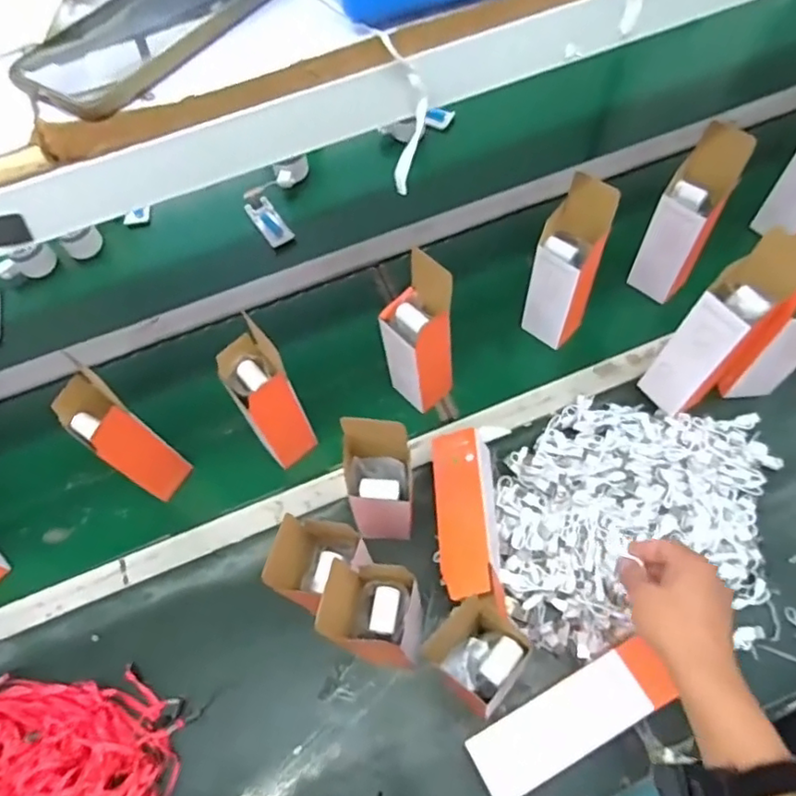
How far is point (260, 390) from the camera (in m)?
0.714
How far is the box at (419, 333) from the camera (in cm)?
74.7
